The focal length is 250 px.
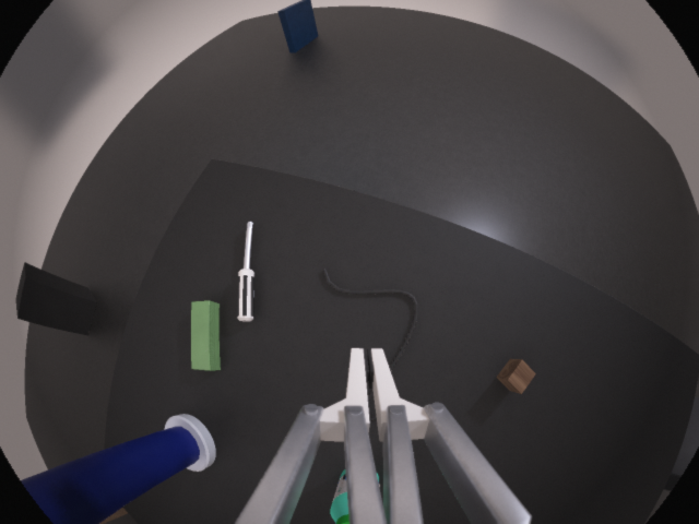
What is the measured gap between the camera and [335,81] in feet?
5.092

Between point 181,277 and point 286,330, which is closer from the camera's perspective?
point 286,330

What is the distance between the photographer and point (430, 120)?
131.1 centimetres

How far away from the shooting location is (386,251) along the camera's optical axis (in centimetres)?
30.7

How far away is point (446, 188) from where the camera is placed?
3.732ft

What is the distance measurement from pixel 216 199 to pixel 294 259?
19.2 cm

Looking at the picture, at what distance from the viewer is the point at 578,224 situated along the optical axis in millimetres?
995

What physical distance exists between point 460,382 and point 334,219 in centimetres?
26.3

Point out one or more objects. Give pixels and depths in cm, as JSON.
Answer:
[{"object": "screwdriver", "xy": [246, 283], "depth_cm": 28.9}, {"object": "block", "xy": [205, 335], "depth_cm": 26.8}, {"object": "cube", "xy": [516, 376], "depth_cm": 21.2}]

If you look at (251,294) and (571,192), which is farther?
(571,192)

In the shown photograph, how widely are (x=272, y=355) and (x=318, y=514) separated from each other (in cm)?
23.7

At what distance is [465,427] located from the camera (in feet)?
0.738

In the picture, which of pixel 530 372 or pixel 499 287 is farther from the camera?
pixel 499 287

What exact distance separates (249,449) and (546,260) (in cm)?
135.9

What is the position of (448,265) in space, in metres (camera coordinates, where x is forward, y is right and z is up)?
(0.292, 0.124, -0.005)

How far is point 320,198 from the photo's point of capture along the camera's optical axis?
34.3cm

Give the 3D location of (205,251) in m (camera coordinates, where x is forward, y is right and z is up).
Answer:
(0.336, -0.222, 0.016)

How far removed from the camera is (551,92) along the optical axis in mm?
1424
